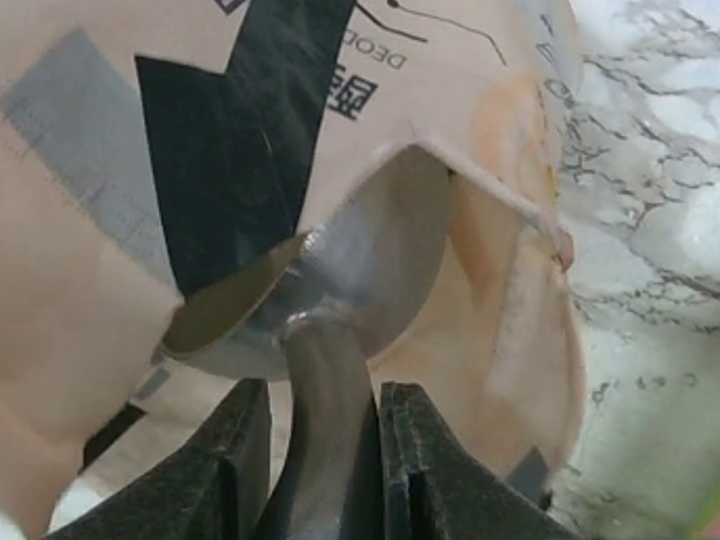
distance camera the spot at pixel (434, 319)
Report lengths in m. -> approximately 0.174 m
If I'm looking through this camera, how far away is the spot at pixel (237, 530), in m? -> approximately 0.102 m
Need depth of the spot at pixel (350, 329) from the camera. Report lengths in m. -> approximately 0.153 m
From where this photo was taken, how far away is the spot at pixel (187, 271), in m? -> approximately 0.111 m
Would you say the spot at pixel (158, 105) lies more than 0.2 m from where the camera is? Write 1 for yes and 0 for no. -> 0
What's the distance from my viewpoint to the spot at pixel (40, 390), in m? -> approximately 0.101 m
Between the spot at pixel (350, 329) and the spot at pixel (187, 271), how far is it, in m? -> approximately 0.049 m
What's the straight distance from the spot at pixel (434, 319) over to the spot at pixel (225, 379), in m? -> approximately 0.045 m
